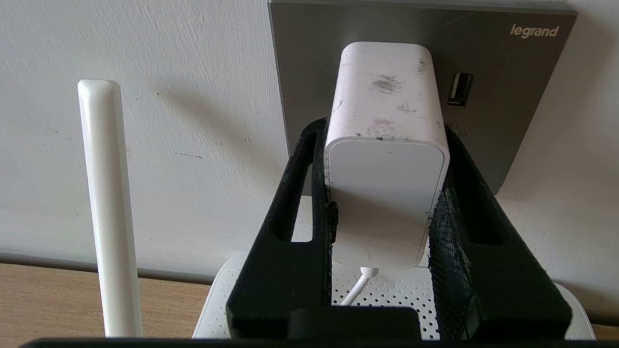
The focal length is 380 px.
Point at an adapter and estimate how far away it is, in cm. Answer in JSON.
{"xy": [385, 163], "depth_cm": 9.5}
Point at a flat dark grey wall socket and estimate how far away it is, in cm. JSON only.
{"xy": [509, 106], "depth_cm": 13.8}
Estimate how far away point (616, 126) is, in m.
0.162
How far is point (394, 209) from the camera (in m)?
0.106
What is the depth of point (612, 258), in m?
0.225
